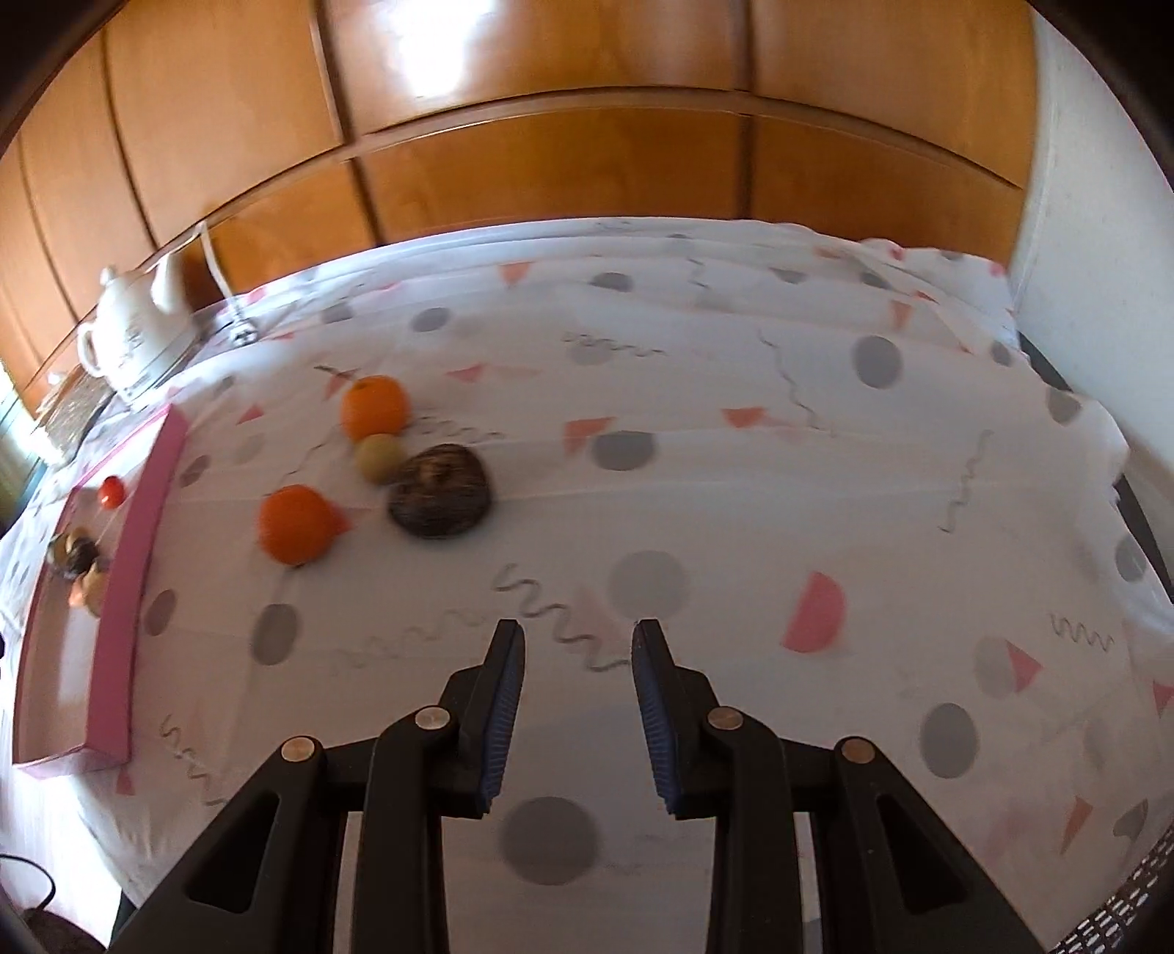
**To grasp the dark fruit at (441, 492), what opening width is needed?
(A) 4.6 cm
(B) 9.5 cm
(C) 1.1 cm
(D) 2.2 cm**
(A) 4.6 cm

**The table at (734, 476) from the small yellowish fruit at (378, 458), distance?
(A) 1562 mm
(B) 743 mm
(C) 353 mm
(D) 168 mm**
(D) 168 mm

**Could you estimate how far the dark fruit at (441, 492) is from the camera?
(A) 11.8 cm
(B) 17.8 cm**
(B) 17.8 cm

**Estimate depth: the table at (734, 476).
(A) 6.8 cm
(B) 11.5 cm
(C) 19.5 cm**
(C) 19.5 cm

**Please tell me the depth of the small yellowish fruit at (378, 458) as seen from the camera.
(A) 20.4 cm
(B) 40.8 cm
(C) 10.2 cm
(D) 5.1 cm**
(A) 20.4 cm

